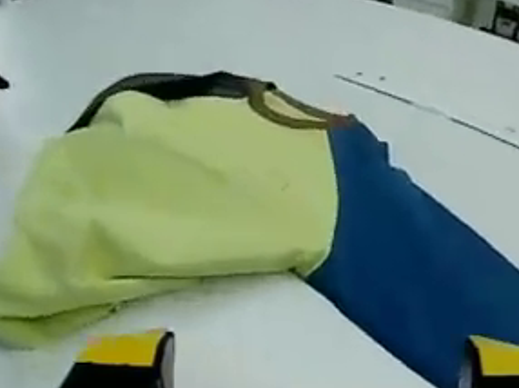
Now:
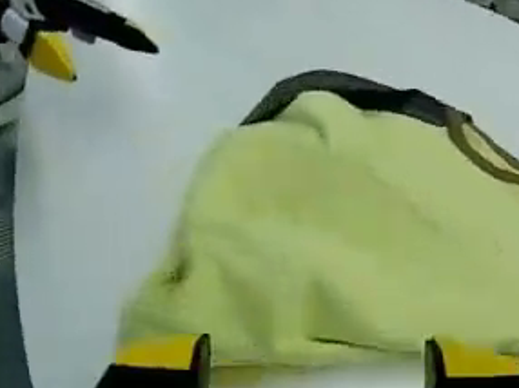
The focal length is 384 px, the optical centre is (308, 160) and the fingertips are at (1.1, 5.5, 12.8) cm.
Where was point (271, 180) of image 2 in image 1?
[82, 171]
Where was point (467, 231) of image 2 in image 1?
[254, 174]
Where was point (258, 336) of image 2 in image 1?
[65, 282]
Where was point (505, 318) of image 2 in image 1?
[291, 237]
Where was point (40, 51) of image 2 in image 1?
out of view
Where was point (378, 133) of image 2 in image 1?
[177, 114]
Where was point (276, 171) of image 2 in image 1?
[87, 163]
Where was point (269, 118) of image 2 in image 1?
[86, 123]
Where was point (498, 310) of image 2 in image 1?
[284, 233]
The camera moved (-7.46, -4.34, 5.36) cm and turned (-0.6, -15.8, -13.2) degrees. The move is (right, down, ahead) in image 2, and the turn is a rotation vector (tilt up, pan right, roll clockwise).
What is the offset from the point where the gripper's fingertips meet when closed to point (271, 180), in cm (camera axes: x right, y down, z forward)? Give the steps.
Same point in image 1: (82, 171)
Lens distortion: too large to triangulate
Depth ≈ 26.3 cm
Right of the camera = (x - centre x) × depth / focal length = (271 - 308) × 26.3 / 384 = -2.5 cm
Down from the camera = (y - centre y) × depth / focal length = (180 - 160) × 26.3 / 384 = 1.4 cm
Offset = (right, down, depth) - fingertips = (-2.5, 1.4, 26.3) - (1.1, 5.5, 12.8) = (-3.6, -4.1, 13.5) cm
Between the fingers? no
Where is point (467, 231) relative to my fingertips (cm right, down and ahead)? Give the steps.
Same point in image 1: (254, 174)
Lens distortion: too large to triangulate
Depth ≈ 25.8 cm
Right of the camera ≈ 11.4 cm
Down from the camera ≈ 5.1 cm
Offset = (right, down, depth) - fingertips = (11.4, 5.1, 25.8) - (1.1, 5.5, 12.8) = (10.3, -0.4, 13.0) cm
Between the fingers? no
